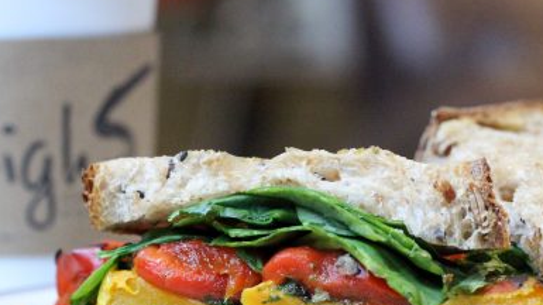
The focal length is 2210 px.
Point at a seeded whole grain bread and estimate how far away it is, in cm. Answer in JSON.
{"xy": [329, 172], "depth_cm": 45.7}
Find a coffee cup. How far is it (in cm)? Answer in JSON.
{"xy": [0, 69], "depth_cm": 59.0}
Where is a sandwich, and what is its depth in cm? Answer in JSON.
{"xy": [395, 254], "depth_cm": 44.7}
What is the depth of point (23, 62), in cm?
59.1
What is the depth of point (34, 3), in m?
0.596
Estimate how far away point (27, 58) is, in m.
0.591
